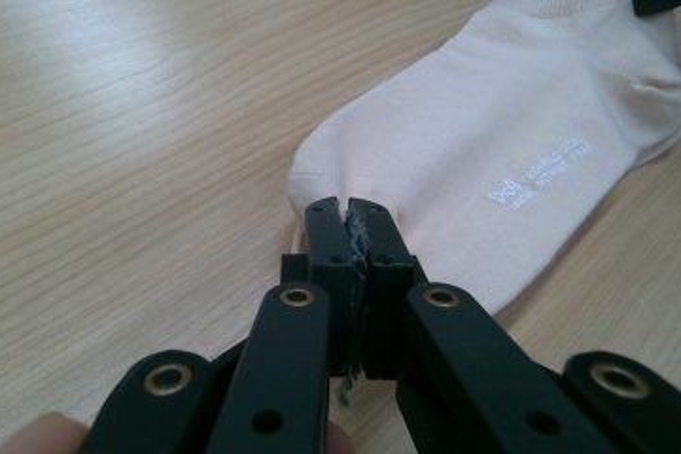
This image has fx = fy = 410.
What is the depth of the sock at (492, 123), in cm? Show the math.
True size ≈ 8.5 cm
Opposite edges: (428, 57), (583, 217)
Size in the image = √((583 - 428)² + (217 - 57)²) = 223 px
Depth = focal length · true size / size in the image = 410 · 8.5 / 223 = 15.6 cm
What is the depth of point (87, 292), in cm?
12.2
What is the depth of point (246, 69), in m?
0.182
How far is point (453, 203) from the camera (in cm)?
12.4
